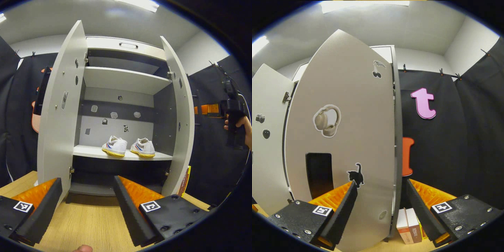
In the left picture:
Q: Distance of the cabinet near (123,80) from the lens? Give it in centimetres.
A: 63.3 cm from the camera.
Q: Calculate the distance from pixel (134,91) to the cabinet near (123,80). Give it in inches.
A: They're about 6.8 in apart.
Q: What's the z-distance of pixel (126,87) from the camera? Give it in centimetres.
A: About 73.1 cm.
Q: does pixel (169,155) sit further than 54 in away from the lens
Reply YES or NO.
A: NO.
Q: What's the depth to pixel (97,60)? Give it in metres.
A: Its depth is about 0.617 m.
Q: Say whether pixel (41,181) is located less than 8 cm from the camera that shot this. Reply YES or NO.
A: NO.
